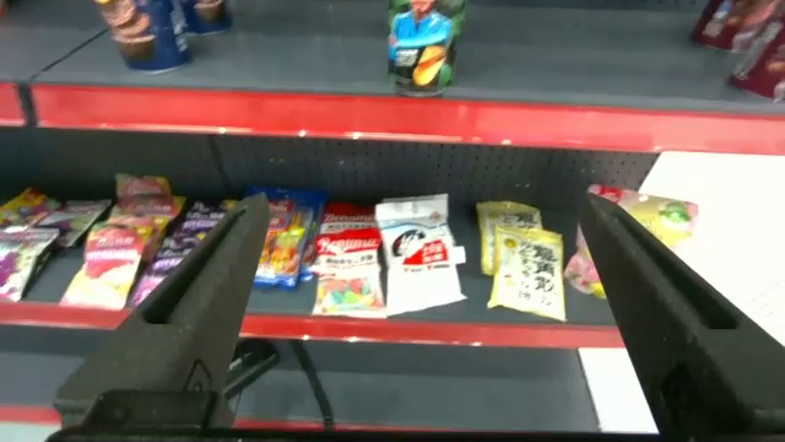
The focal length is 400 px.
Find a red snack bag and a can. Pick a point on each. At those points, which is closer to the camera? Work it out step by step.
Red snack bag: at (758, 75), depth ≈ 41.1 cm
Can: at (426, 20), depth ≈ 33.7 cm
Compare the depths: 33.7 < 41.1
Closer to the camera: can
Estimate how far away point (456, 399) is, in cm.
100.4
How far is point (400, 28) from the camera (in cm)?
34.8
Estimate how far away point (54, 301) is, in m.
0.715
